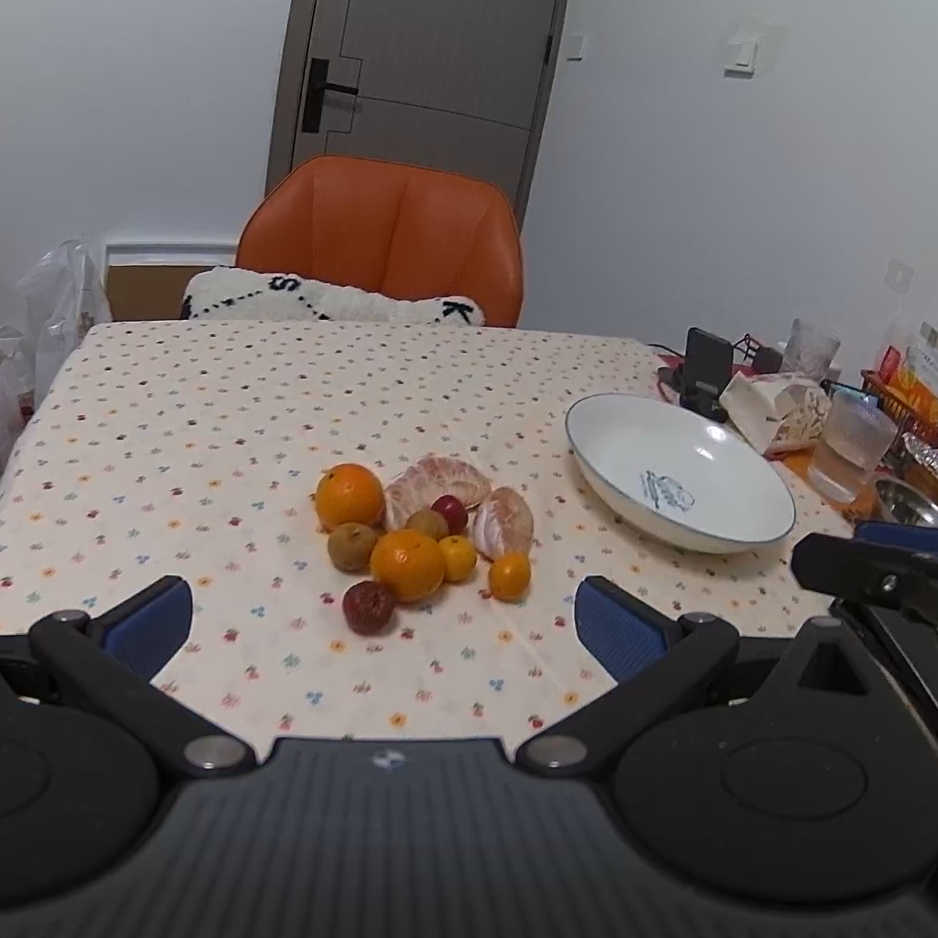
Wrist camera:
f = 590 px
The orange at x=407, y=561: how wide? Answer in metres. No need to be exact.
0.04 m

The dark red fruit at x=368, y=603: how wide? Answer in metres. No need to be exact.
0.03 m

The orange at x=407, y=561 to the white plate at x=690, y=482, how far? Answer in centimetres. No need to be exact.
30 cm

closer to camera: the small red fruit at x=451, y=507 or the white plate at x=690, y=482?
the small red fruit

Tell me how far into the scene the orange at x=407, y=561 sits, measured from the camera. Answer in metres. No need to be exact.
0.30 m

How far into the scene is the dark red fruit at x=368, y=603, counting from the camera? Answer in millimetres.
282 mm

